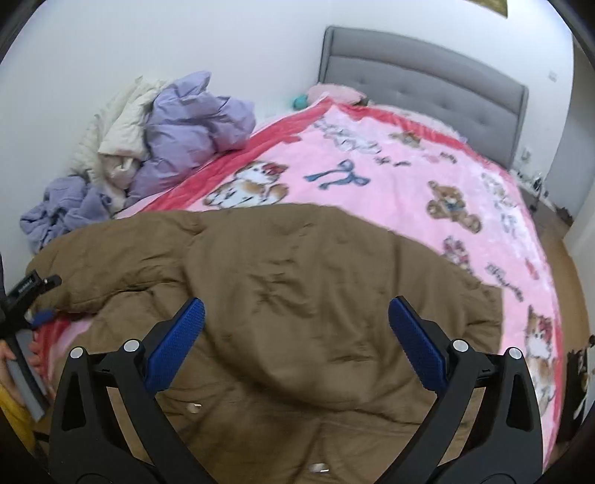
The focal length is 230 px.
Distance to the point at <285, 168> exceeds distance to the point at <185, 245> by how much? Report lengths in mm.
Answer: 308 mm.
Distance to the point at <403, 187> exceeds distance to the point at <338, 308> by how much? Report lengths in mm.
Answer: 396 mm.
Distance to the point at <209, 200> exceeds distance to the point at <394, 403> by how much? Report lengths in mm.
Answer: 342 mm.
Say whether the point at <135, 189> is located less than 1000 mm from the camera that shot this.
Answer: Yes.
Compute the norm of the vector from the point at <185, 245> to the point at <135, 189>. Report lengths in mm.
Answer: 351 mm.
How much distance lies between the point at <403, 187> and the point at <285, 168>, point to point? Report lengths in mm.
Answer: 344 mm.
If you measured straight from the point at <209, 200> to the point at <394, 403> with a ruler, what would you get? Report lengths in mm.
Answer: 527 mm.
